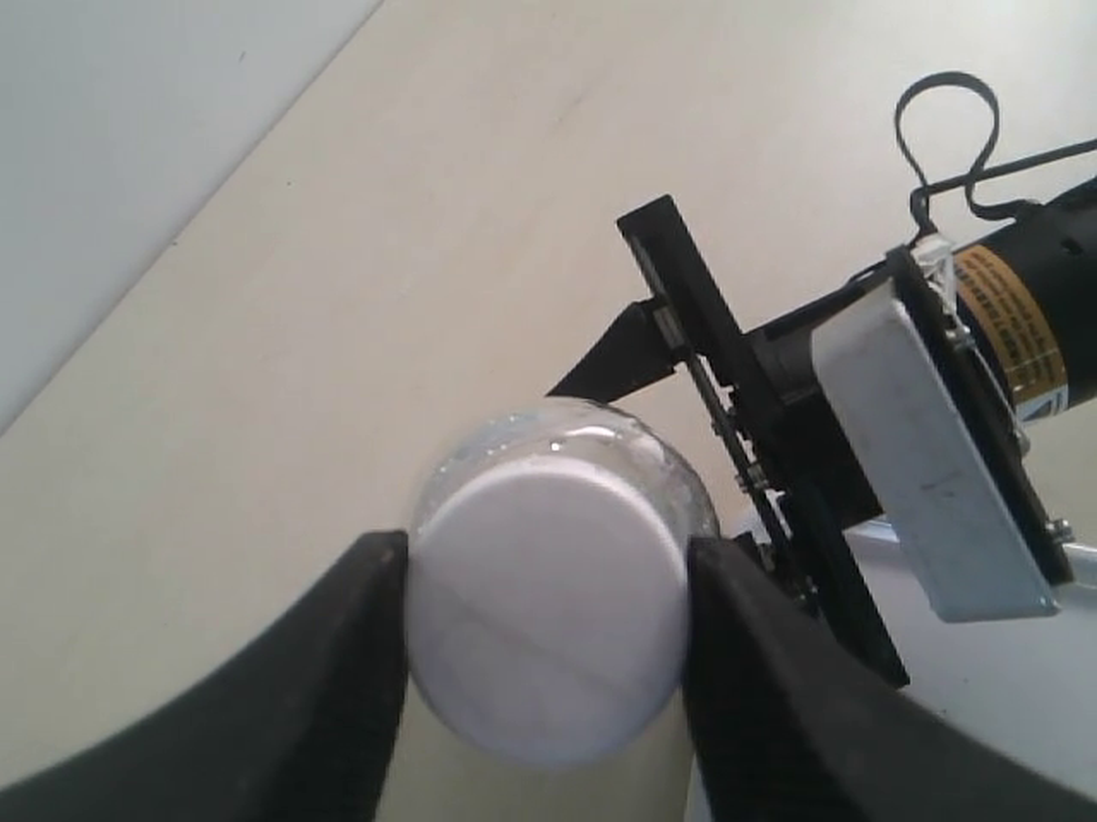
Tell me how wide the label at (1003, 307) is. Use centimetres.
1.5 cm

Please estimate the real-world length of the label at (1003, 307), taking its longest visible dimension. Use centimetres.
5.1 cm

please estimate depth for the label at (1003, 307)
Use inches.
9.0 in

